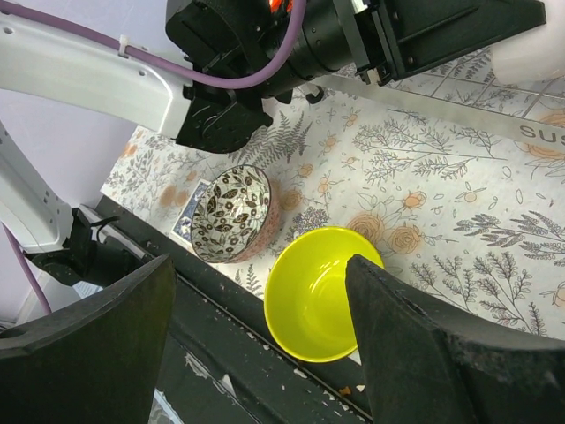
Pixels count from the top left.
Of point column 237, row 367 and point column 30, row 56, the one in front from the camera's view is point column 30, row 56.
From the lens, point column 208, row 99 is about 32 centimeters away.
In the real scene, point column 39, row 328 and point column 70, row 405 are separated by 2 centimeters, point to point.
